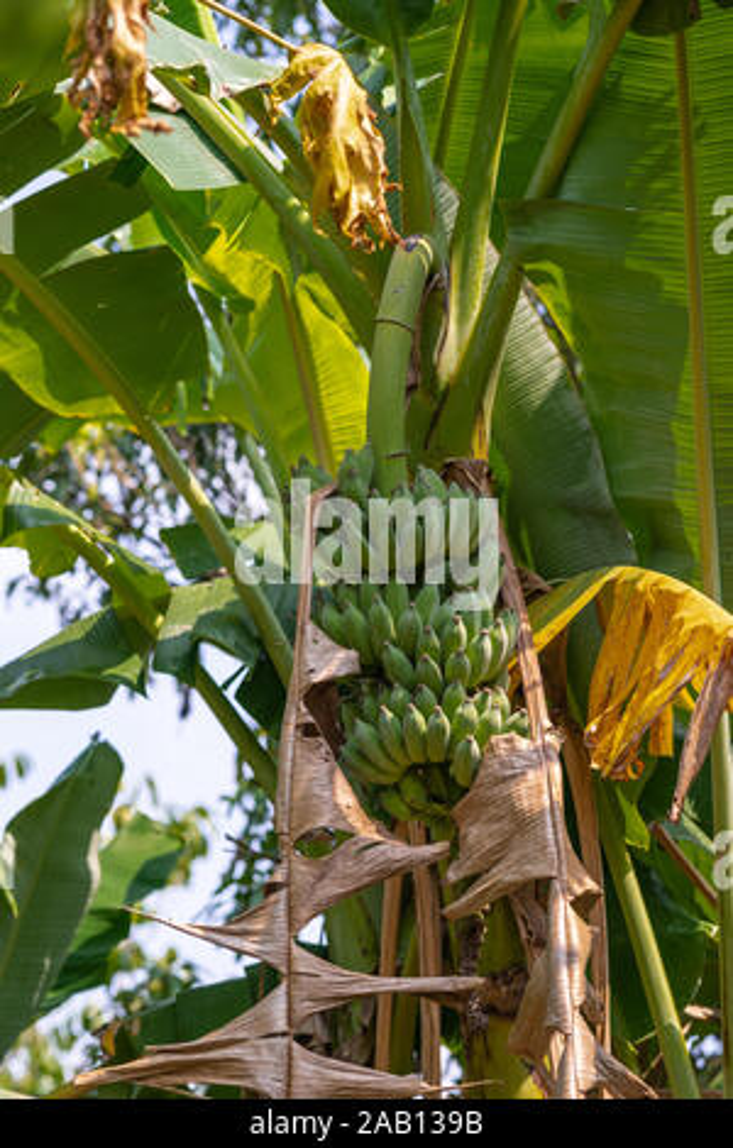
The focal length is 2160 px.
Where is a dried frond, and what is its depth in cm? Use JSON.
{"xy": [340, 145], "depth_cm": 344.1}
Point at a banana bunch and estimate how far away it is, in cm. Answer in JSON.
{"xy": [419, 665], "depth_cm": 338.0}
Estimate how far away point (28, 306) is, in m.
4.576
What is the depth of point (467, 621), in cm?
343.0
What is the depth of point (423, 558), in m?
3.506
